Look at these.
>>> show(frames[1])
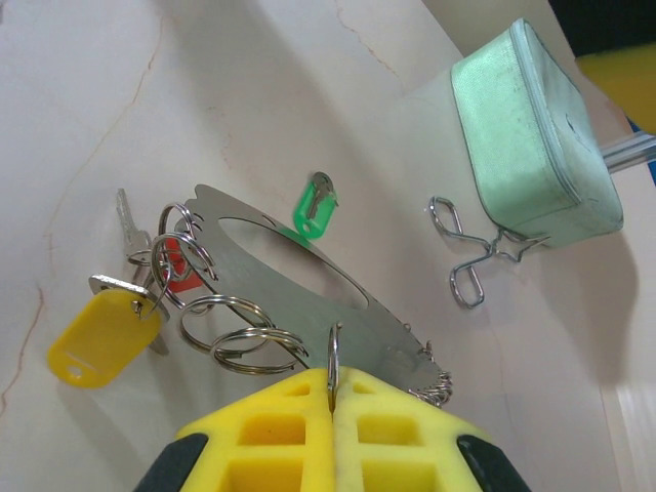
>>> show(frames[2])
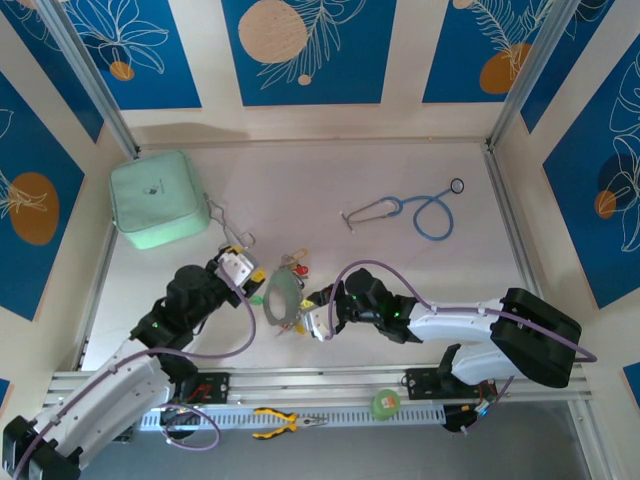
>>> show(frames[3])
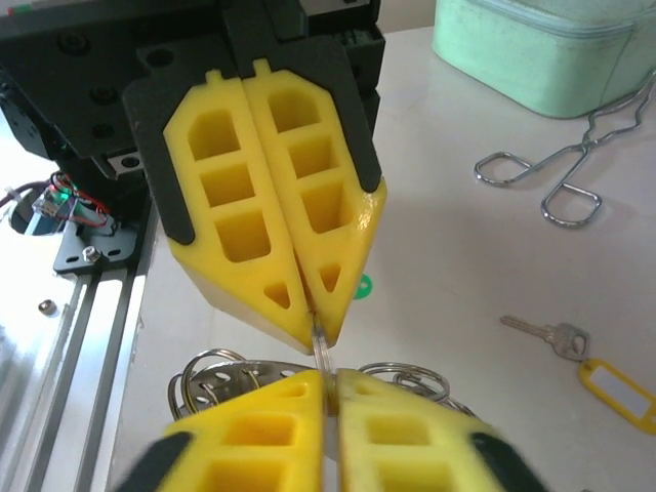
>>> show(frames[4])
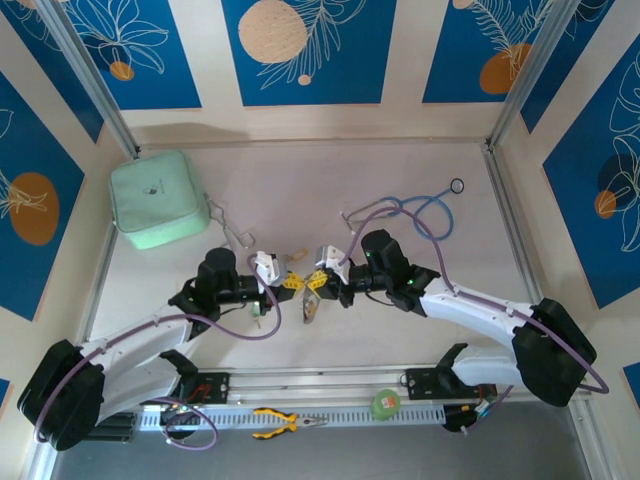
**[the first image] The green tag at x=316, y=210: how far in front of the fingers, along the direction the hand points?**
Approximately 16.2 cm

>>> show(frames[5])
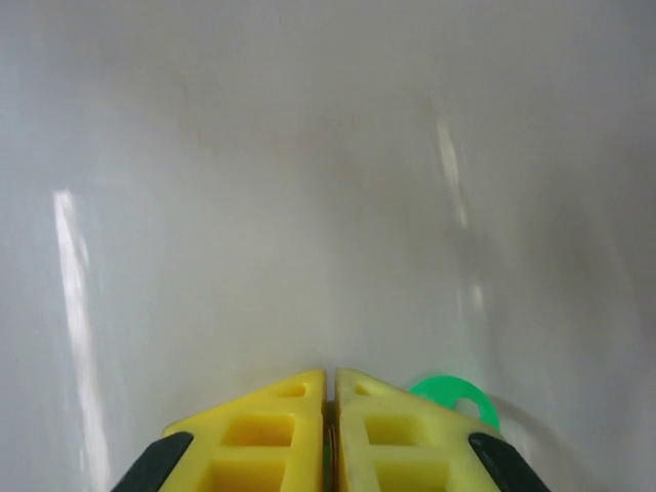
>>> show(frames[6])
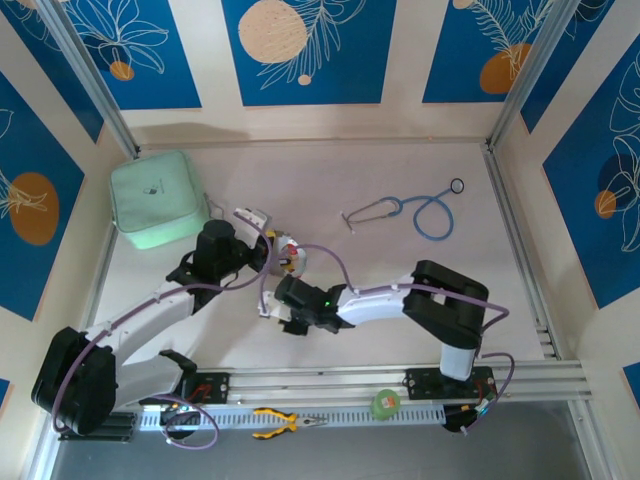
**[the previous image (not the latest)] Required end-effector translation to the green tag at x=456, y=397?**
3.1 cm to the right, 0.6 cm down, 0.3 cm forward

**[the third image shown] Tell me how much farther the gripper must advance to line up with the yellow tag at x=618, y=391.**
Approximately 10.1 cm

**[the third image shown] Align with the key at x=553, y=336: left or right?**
Right

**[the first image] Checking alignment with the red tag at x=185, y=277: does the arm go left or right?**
Left

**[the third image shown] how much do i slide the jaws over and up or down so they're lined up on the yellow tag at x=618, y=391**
16.7 cm to the right, 10.7 cm down

